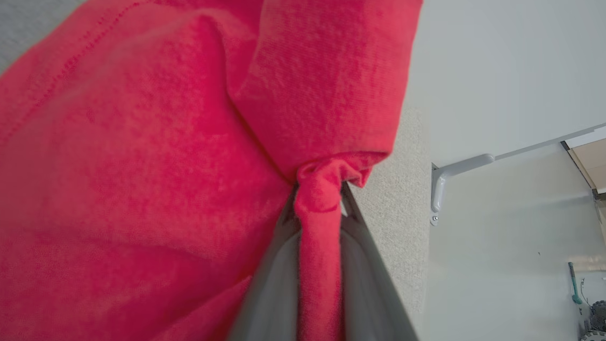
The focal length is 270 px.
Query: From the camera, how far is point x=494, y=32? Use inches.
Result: 18.8 in, roughly.
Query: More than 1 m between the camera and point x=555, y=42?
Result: No
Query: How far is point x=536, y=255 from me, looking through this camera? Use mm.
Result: It's roughly 1370 mm from the lens.
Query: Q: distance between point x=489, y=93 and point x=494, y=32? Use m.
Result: Looks like 0.148 m.
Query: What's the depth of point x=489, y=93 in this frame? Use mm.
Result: About 582 mm.
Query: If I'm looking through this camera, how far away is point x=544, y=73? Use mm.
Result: Point x=544, y=73 sits about 508 mm away.
